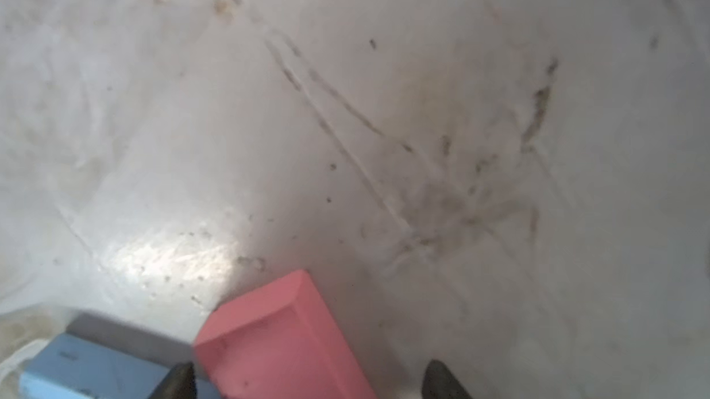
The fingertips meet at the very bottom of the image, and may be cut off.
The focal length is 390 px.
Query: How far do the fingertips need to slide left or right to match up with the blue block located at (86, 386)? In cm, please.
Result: left 5.8
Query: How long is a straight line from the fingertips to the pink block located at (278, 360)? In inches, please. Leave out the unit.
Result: 0.7
